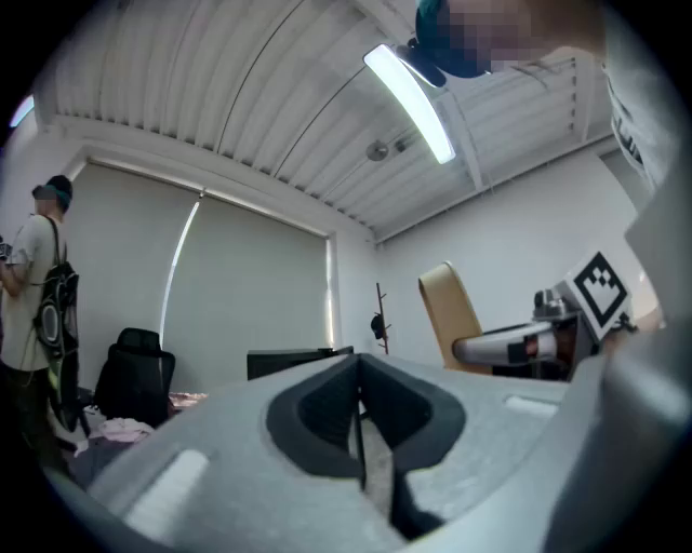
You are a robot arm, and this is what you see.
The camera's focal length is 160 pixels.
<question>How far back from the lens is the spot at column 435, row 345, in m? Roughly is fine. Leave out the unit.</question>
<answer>1.95</answer>
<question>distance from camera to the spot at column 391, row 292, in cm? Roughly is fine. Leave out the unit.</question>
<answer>260</answer>
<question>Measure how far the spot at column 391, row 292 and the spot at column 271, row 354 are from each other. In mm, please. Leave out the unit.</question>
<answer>2235</answer>
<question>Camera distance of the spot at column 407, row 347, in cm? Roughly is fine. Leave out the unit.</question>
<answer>222</answer>
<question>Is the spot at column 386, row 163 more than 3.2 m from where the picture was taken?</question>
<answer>no</answer>
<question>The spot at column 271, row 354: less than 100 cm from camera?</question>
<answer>yes</answer>
